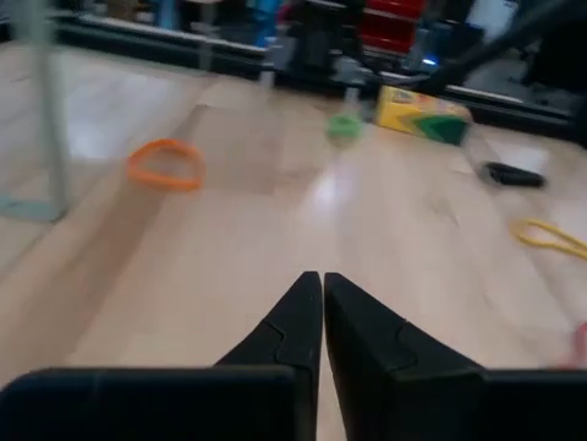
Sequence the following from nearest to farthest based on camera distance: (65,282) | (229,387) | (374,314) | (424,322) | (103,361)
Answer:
1. (229,387)
2. (374,314)
3. (103,361)
4. (65,282)
5. (424,322)

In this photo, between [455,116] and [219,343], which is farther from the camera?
[455,116]

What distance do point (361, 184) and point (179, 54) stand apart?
0.31 meters

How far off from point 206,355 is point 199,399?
0.459 feet

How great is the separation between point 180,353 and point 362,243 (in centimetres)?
13.3

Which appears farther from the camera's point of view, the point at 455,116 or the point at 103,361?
the point at 455,116

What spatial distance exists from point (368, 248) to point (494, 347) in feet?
0.29

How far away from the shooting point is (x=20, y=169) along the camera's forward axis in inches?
9.90

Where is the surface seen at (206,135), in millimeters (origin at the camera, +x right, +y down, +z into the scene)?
(-76, -73, 342)

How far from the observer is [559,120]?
1.698 ft

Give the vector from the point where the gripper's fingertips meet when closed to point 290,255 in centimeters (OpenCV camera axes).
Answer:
(-1.0, 0.0, 11.9)

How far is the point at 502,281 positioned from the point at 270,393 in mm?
248

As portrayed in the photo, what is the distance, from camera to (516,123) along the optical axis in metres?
0.51

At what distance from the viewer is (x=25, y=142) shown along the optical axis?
280mm

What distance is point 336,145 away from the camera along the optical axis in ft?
1.23

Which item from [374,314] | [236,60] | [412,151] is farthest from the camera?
[236,60]

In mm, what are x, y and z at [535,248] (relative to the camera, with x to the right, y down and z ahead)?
(172, 20, 283)

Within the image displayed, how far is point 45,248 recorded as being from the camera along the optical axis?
0.20 metres

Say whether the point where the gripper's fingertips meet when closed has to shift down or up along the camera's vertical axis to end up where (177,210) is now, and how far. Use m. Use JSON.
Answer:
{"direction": "up", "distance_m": 0.026}

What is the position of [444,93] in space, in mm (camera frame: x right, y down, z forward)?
(198, -166, 521)

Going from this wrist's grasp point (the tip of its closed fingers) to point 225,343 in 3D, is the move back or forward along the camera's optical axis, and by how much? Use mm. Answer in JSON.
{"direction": "forward", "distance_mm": 62}

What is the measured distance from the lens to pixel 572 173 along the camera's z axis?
0.42m

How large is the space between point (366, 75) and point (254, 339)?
486 mm

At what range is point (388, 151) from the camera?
15.11 inches

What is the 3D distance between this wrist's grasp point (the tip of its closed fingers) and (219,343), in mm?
81

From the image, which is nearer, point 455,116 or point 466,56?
point 455,116

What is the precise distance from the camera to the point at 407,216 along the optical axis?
0.29 metres
